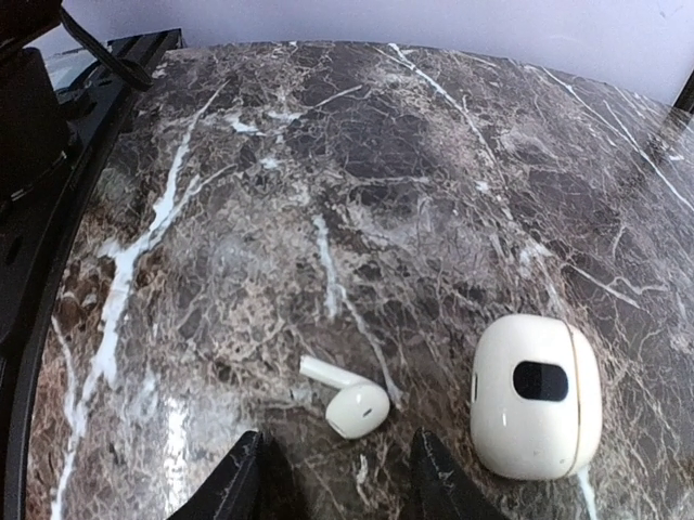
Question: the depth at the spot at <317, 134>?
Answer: 7.3 inches

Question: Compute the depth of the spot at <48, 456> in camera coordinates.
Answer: 3.3 inches

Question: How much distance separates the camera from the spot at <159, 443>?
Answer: 3.7 inches

